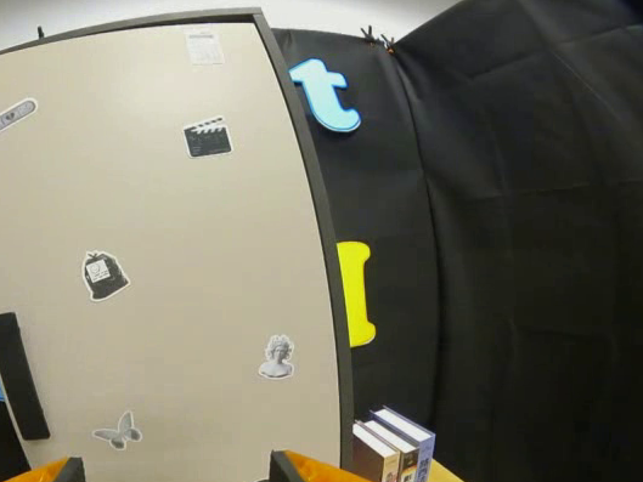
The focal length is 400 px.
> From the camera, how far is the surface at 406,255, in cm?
I'd say 94.5 centimeters.
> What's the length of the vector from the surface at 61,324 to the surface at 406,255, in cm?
My estimate is 79.7 centimeters.
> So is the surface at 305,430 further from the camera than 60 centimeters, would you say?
no
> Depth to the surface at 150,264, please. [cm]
Looks like 30.2 centimeters.
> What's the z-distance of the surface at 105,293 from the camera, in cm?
Around 28.4 centimeters.
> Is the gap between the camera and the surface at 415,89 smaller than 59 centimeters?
no
